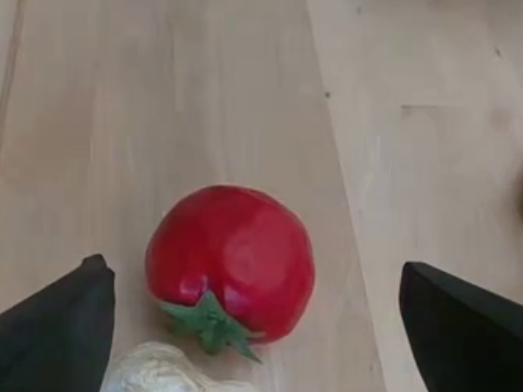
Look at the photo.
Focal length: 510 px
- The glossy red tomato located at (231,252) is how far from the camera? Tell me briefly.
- 18.8 cm, roughly.
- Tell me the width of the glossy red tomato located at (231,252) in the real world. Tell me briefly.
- 6.7 cm
